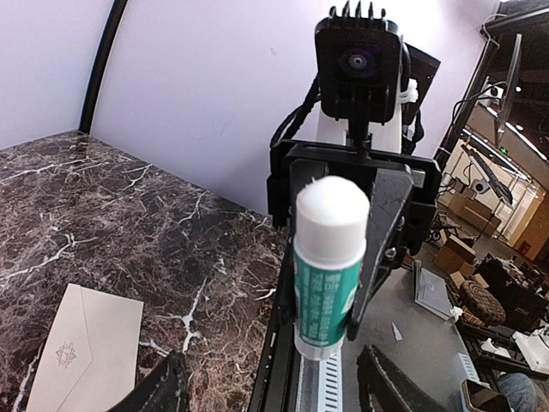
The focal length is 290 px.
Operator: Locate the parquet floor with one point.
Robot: no parquet floor visible
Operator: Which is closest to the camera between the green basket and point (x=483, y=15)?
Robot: no green basket visible
